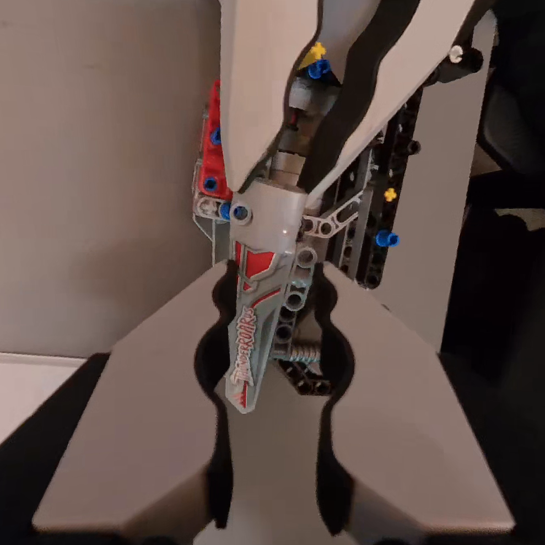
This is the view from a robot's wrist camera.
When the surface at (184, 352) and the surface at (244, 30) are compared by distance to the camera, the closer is the surface at (184, 352).
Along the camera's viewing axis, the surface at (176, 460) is 7cm out.
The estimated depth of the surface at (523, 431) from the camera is 7cm.
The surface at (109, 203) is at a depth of 18cm.
